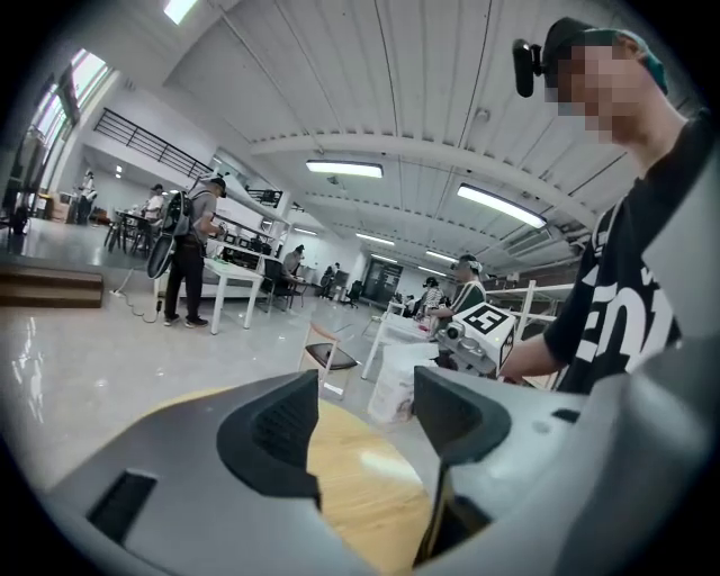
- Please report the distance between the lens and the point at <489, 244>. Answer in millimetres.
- Roughly 3263 mm from the viewpoint.
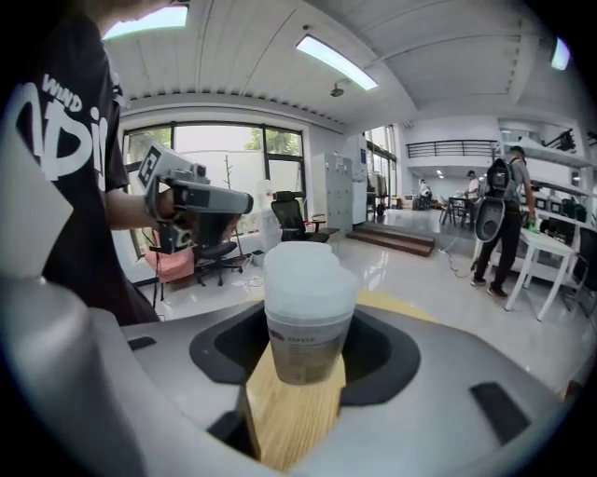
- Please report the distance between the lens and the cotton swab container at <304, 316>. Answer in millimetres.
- Roughly 64 mm from the viewpoint.
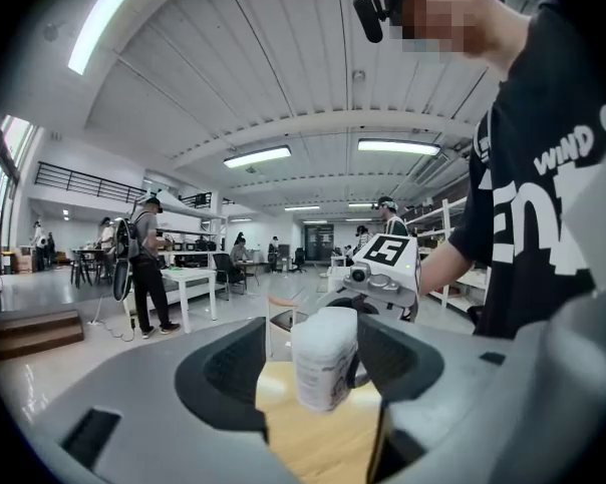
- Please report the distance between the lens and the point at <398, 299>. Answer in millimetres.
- Roughly 161 mm from the viewpoint.
